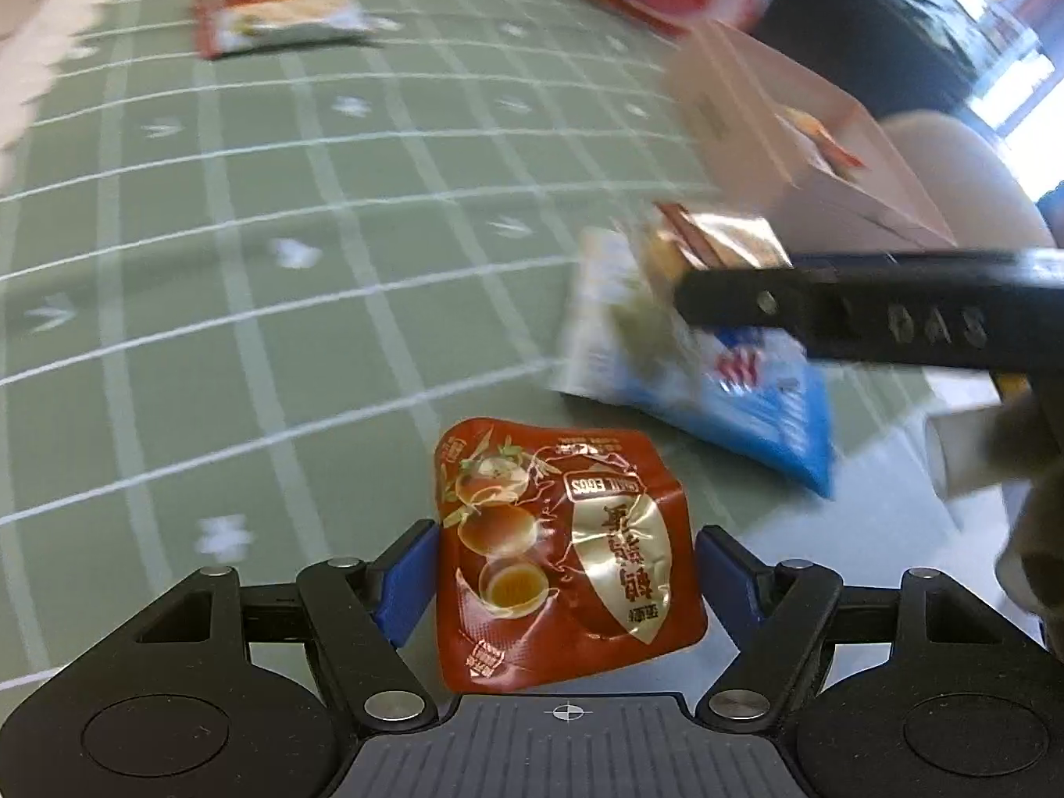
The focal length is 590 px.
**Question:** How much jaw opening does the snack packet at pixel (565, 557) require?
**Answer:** roughly 5.9 cm

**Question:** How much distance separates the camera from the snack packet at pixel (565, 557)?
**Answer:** It's about 12.7 cm away.

